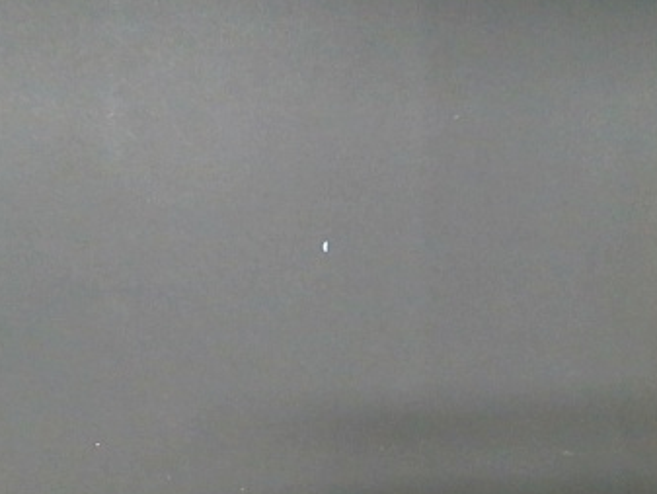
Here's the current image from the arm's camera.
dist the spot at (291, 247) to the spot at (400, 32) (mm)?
163

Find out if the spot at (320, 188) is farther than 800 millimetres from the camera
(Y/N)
N

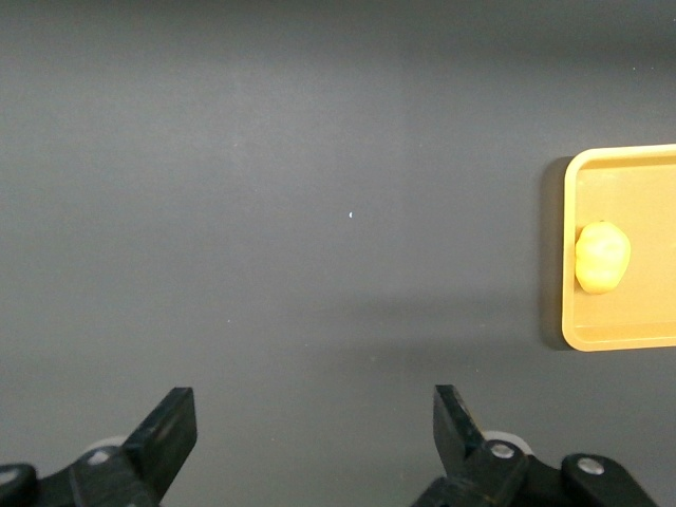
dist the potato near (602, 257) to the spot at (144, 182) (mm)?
580

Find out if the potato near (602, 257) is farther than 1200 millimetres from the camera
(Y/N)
N

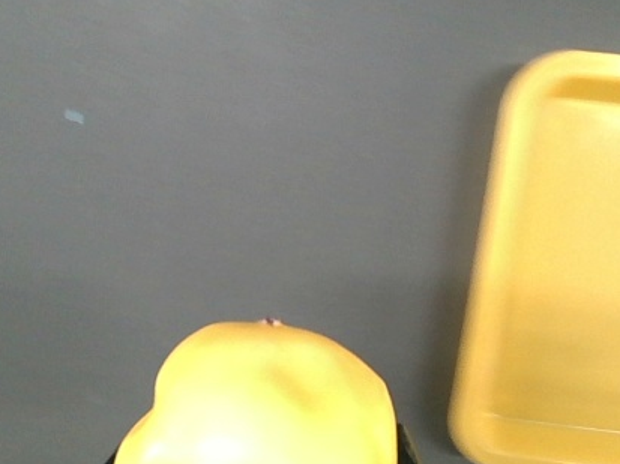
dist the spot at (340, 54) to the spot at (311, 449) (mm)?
292

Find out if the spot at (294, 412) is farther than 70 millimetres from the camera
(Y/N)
Y

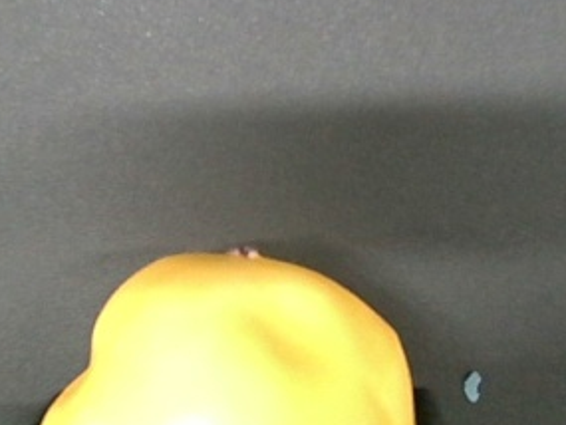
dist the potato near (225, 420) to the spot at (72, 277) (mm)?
59

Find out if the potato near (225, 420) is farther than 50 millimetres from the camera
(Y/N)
Y

